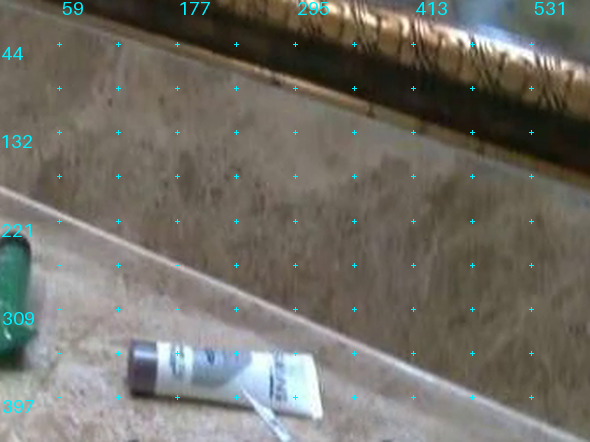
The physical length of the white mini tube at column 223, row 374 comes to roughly 0.12m.
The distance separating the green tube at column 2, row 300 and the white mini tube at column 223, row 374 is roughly 0.13m.
